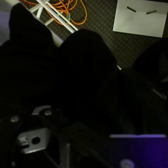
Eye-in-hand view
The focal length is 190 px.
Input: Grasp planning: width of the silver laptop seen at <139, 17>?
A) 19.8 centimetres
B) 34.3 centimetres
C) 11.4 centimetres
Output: A
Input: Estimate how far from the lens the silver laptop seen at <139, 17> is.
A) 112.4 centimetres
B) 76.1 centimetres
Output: A
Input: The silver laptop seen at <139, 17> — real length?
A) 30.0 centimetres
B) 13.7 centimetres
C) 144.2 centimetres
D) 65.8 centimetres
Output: A
